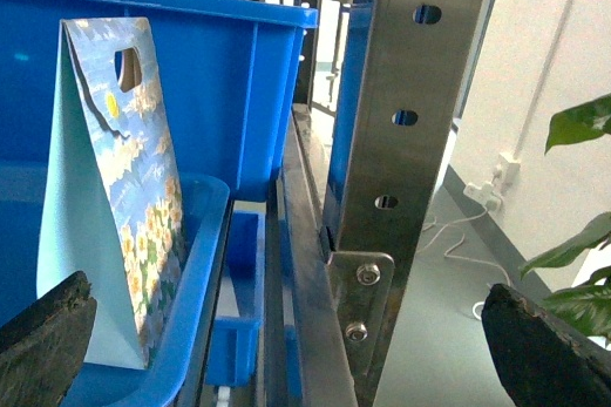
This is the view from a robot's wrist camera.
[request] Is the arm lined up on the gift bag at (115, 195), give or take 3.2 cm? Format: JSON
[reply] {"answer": false}
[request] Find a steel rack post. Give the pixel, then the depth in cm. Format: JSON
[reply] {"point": [413, 101], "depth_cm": 23.0}
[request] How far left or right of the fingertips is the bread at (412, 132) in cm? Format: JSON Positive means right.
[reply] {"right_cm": null}
